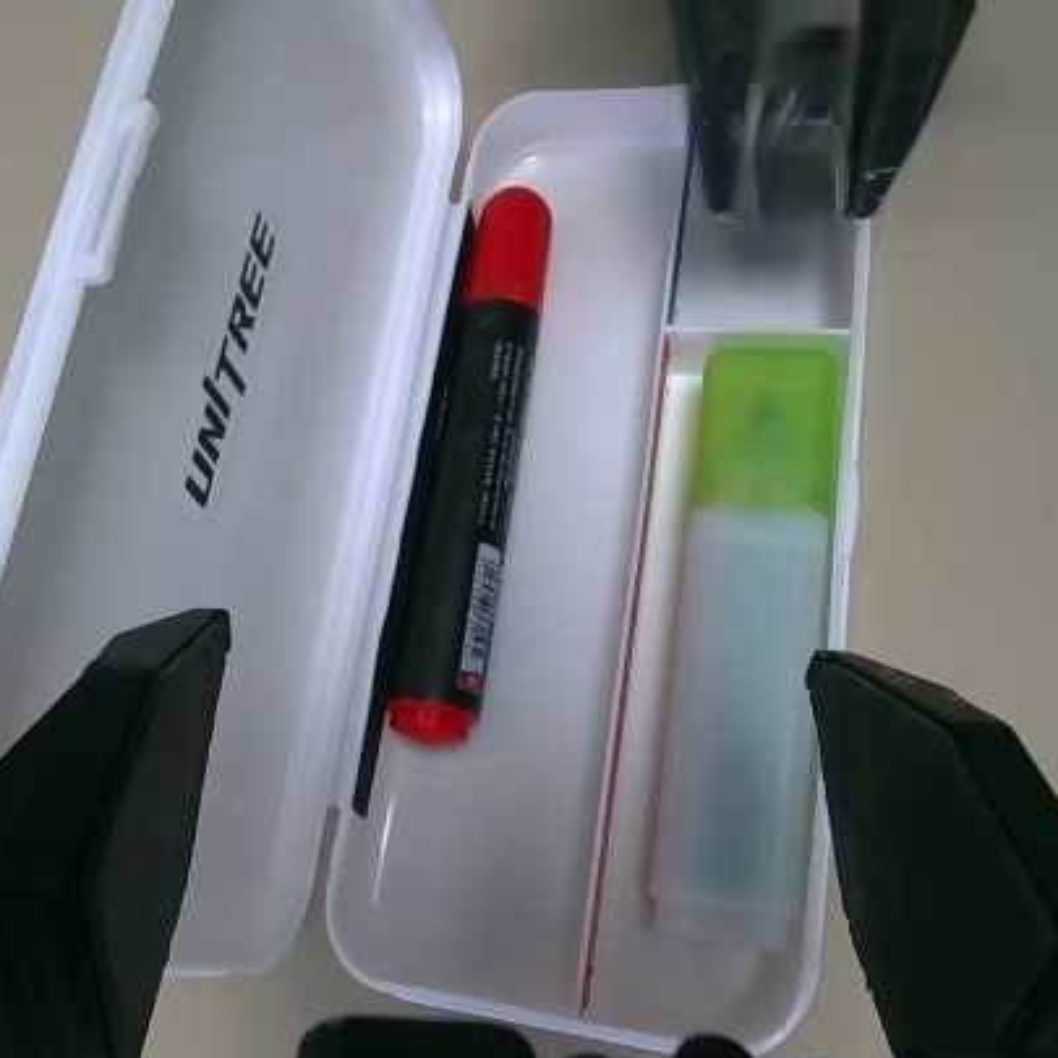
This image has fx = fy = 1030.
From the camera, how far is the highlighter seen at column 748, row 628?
Roughly 19.3 cm
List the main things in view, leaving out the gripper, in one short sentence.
A white plastic case holds a black and red marker and a highlighter with a green cap, on a beige surface.
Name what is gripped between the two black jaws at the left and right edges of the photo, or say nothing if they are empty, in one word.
Nothing
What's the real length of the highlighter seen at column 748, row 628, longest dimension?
Roughly 11.9 cm
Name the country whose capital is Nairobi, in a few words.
Kenya
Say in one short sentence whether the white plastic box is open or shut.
The white plastic box is open.
